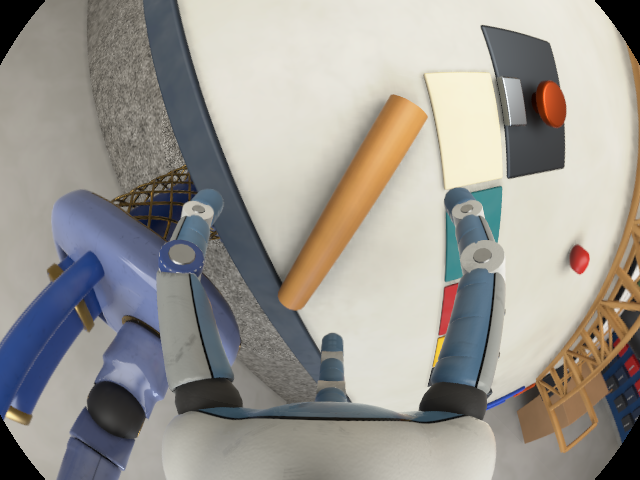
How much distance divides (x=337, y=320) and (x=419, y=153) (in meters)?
0.26

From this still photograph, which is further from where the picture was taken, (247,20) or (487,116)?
(487,116)

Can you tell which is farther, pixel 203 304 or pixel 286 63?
pixel 286 63

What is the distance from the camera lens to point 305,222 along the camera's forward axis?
0.25 metres

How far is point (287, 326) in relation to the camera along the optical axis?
12.98 inches

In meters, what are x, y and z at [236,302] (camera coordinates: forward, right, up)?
(1.547, -0.636, -0.476)

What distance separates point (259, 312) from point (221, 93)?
161.3 cm

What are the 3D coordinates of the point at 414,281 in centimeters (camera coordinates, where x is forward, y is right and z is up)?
(28.4, 13.2, -5.8)

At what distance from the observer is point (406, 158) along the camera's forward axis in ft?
0.68

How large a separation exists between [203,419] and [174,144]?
137.8 cm

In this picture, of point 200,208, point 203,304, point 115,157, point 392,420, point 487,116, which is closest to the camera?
point 392,420

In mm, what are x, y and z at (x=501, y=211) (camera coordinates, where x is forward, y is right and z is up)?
(223, 244, 38)

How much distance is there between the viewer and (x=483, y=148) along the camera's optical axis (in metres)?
0.18

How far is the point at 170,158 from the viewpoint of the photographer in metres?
1.02

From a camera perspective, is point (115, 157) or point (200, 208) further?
point (115, 157)

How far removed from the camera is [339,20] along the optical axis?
0.451ft

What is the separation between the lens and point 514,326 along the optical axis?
1.137ft

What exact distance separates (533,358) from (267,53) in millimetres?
1129

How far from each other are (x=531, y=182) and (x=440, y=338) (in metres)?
0.31

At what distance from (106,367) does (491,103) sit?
25.76 inches

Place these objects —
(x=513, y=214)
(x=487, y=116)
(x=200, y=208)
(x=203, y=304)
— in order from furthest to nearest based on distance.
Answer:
(x=513, y=214) → (x=487, y=116) → (x=200, y=208) → (x=203, y=304)

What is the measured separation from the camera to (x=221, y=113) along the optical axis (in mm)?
191

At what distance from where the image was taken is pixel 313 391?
2328 mm
